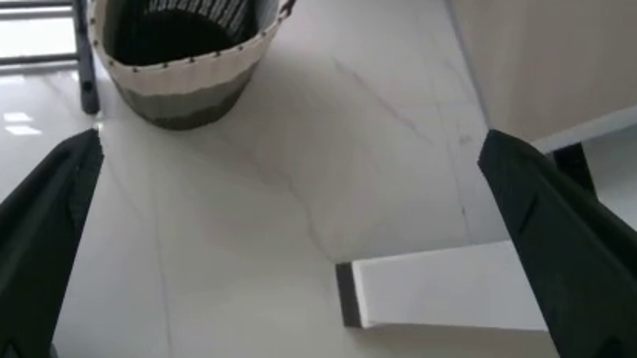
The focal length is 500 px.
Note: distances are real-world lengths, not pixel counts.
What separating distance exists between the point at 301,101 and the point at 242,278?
500mm

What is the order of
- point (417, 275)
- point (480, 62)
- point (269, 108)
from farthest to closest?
point (480, 62) → point (269, 108) → point (417, 275)

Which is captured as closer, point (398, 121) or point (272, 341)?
point (272, 341)

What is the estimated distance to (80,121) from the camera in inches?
43.14

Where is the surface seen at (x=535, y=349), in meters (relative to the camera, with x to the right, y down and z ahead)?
(0.573, 0.454, 1.433)

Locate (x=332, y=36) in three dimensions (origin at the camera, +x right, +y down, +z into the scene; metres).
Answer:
(0.037, -0.415, 1.449)

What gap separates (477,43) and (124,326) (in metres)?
1.295

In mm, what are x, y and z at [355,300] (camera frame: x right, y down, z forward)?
(79, 275, 1173)

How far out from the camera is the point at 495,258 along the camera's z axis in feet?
2.604

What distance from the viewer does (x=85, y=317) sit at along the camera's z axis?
1005 millimetres

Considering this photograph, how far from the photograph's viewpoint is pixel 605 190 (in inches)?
58.72

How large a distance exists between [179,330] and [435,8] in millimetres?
1248

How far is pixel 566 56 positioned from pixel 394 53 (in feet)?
1.471

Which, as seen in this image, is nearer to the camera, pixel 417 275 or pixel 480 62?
pixel 417 275

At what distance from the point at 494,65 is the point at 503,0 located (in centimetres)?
18.8

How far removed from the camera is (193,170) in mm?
1184

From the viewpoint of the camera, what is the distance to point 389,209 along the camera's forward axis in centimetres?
137.5

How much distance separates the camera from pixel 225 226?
1.182m

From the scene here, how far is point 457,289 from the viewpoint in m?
0.876

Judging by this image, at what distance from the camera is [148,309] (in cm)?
106.2

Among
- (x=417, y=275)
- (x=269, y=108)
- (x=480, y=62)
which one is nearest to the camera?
(x=417, y=275)

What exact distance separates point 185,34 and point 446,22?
861mm

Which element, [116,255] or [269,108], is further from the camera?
[269,108]
